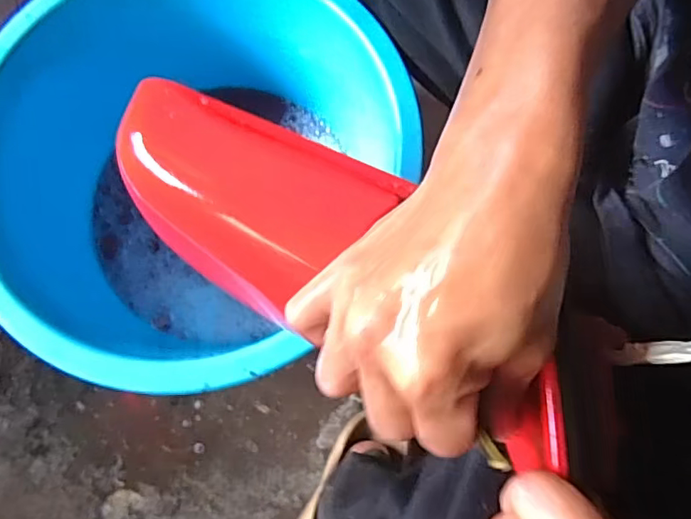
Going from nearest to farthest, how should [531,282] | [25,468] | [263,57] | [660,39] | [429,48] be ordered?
[531,282] → [660,39] → [429,48] → [263,57] → [25,468]

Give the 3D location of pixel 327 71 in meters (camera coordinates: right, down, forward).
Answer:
(-0.017, -0.173, 0.492)

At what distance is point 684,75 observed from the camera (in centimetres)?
29.8

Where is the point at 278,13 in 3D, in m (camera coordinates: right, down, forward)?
(-0.057, -0.210, 0.452)

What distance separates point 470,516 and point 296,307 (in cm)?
13.2

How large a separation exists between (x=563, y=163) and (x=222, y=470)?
0.602m

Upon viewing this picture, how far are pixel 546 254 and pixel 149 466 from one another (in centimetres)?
62.4

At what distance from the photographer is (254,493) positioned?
65.9 cm

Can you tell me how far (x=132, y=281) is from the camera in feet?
1.766

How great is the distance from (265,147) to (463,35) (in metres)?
0.173

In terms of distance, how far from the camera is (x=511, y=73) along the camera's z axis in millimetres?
186

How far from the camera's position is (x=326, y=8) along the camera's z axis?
0.413 m

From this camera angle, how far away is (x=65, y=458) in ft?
2.161

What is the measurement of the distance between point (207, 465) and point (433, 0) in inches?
22.32

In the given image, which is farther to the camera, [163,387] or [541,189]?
[163,387]

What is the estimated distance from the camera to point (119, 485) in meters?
0.656

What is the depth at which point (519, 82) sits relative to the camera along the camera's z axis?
182mm

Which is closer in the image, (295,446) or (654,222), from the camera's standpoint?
(654,222)

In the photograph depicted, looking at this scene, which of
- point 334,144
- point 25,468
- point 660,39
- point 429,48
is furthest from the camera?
point 25,468

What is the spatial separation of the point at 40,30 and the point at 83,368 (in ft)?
0.865

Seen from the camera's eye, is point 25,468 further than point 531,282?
Yes

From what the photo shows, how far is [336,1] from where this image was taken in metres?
0.409

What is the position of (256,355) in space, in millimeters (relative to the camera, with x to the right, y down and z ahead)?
(-58, 62, 358)
